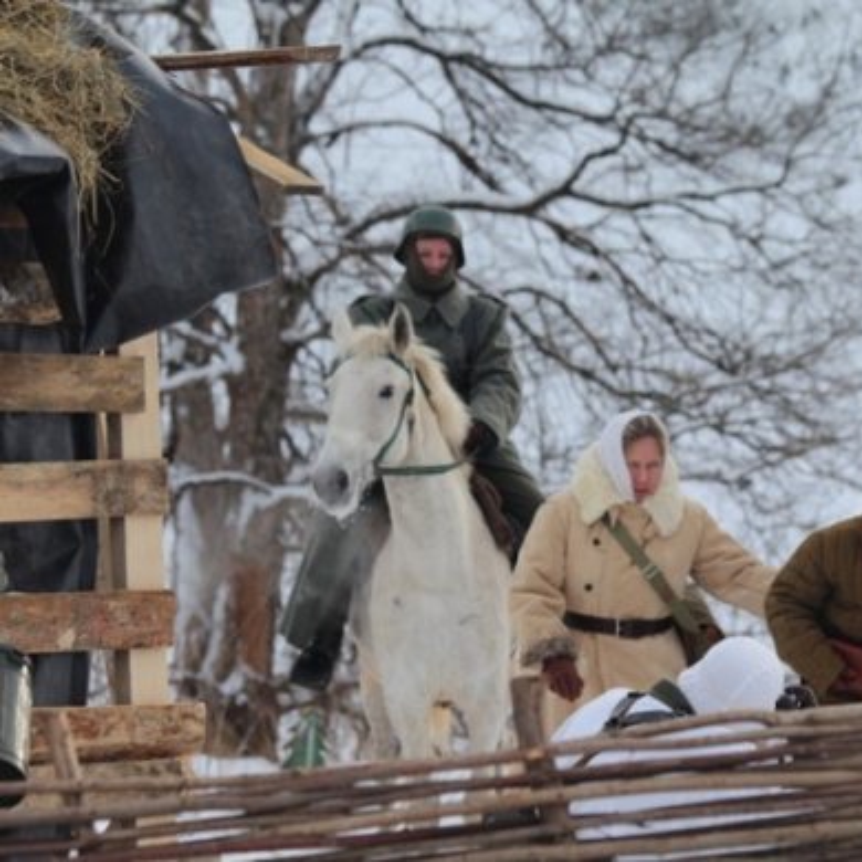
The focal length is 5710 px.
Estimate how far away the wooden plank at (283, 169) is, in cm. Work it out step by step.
Opposite edges: (237, 140), (322, 190)
Real size ≈ 34.1 cm
Size in the image = √((322 − 237)² + (190 − 140)²) = 99 px
Distance = focal length × real size ÷ size in the image = 5710 × 34.1 ÷ 99 = 1966.8 cm
